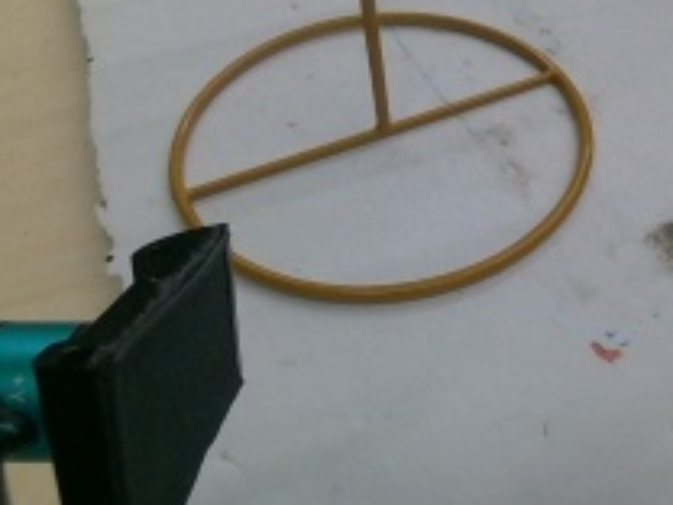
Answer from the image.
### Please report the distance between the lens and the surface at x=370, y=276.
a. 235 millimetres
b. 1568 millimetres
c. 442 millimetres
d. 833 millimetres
a

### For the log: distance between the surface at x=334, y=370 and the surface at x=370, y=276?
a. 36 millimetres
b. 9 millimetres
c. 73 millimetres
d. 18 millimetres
a

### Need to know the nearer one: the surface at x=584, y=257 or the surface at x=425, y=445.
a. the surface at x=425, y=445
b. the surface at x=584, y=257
a

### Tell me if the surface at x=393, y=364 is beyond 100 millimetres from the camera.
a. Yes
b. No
a

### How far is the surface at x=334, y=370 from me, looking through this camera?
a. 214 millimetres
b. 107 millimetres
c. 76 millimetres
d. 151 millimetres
a

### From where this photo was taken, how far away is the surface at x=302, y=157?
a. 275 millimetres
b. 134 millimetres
a

